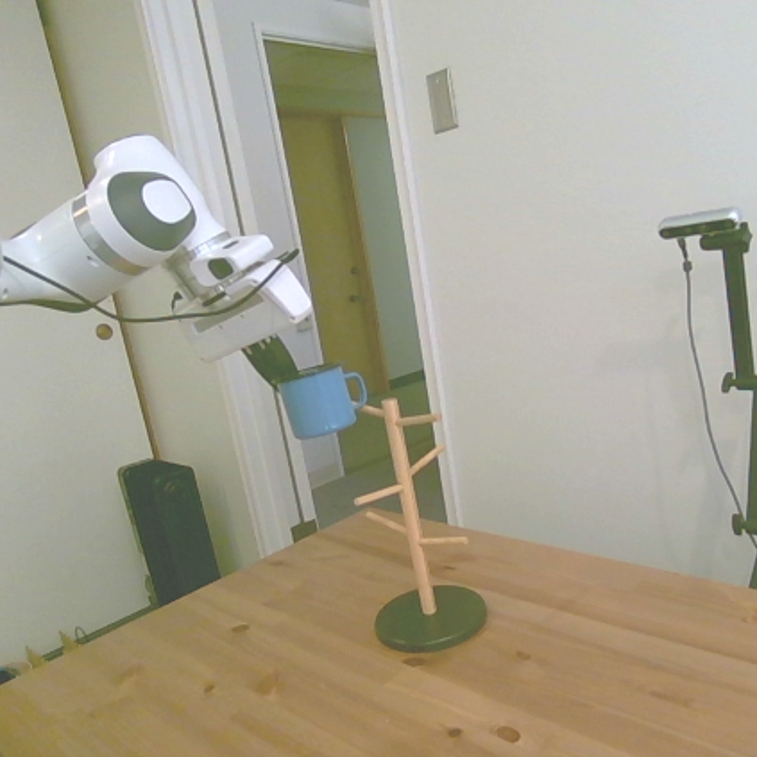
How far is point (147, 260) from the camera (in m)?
0.73
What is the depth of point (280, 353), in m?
0.88
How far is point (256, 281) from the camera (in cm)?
79.0
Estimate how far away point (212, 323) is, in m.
0.87
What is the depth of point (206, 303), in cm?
83.5
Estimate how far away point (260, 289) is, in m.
0.80
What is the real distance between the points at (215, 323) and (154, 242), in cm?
16.5
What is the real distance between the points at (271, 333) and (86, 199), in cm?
24.2
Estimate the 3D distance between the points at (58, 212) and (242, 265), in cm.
18.2
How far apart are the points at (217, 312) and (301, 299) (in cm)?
12.0
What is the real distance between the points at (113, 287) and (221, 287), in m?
0.11
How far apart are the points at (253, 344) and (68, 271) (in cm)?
21.4
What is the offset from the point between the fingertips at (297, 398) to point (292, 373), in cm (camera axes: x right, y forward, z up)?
-0.3, -1.7, 3.1
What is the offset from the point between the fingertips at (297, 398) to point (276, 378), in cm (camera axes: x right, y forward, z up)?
-2.2, -2.0, 2.4
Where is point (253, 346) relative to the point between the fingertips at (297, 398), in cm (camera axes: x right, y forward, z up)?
-4.6, -3.8, 6.3
